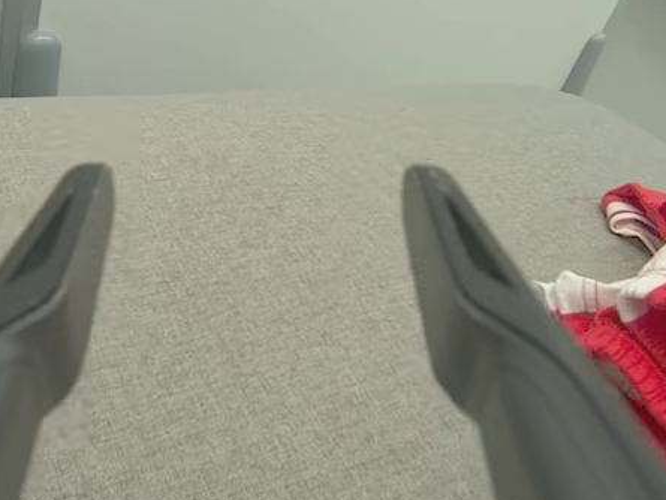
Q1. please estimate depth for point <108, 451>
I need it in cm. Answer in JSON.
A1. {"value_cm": 21.4}

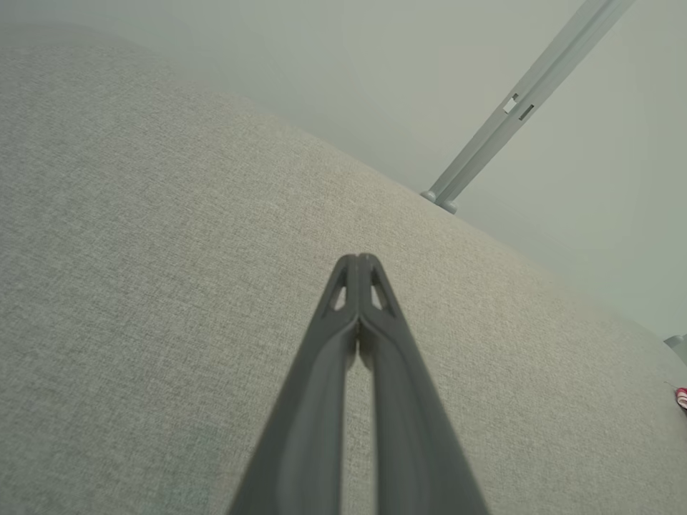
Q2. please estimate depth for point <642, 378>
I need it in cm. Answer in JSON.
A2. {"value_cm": 40.4}

